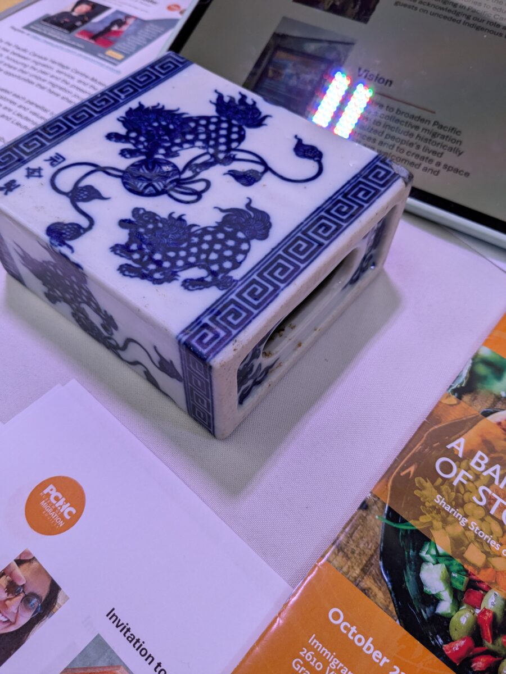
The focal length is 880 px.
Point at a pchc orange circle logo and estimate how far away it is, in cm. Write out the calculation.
Position in the image: (54, 505)
Opposite edges: (31, 527), (78, 484)
Apparent span = √((78 - 31)² + (527 - 484)²) = 64 px
True span ≈ 2.2 cm
Distance from the camera = focal length × true span / apparent span = 880 × 2.2 / 64 = 30.3 cm
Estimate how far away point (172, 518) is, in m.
0.30
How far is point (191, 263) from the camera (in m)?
0.29
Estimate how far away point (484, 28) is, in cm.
37.2
